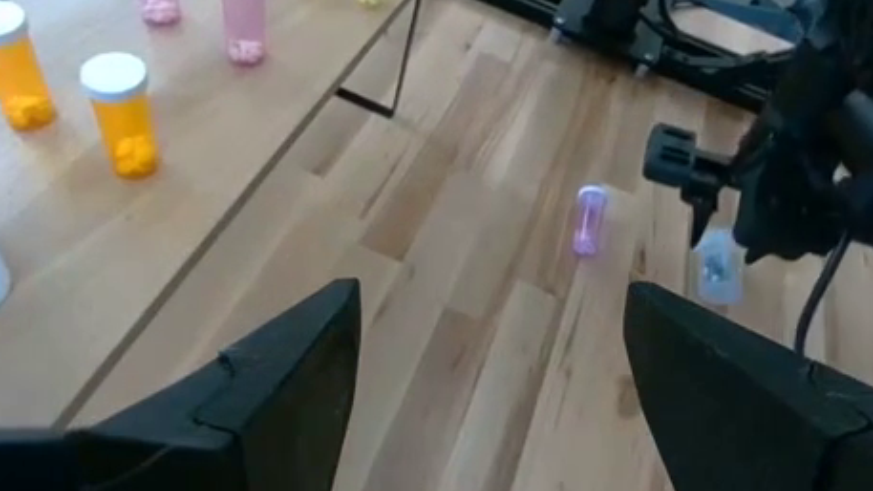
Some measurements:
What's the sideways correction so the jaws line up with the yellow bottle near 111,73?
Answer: Left by 0.163m.
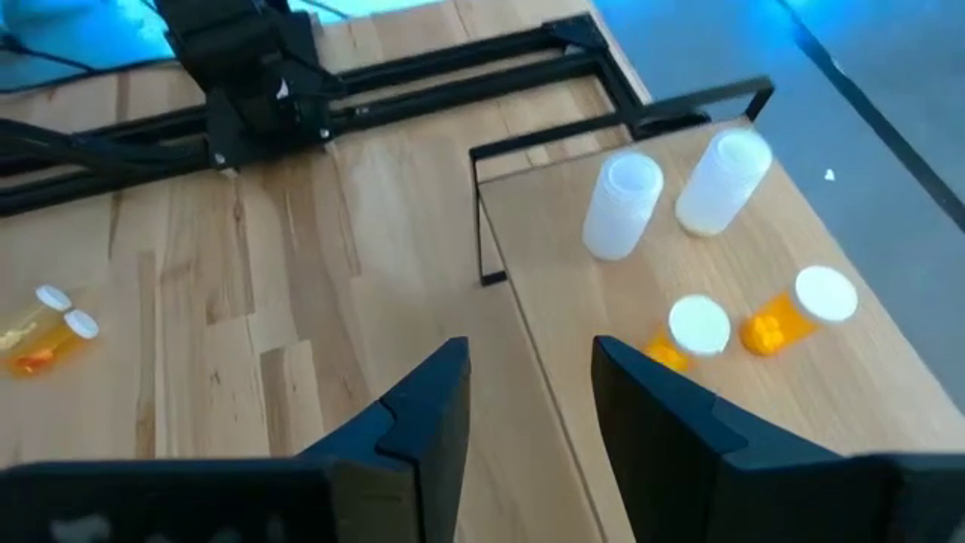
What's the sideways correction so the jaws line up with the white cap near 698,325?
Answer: Right by 0.078m.
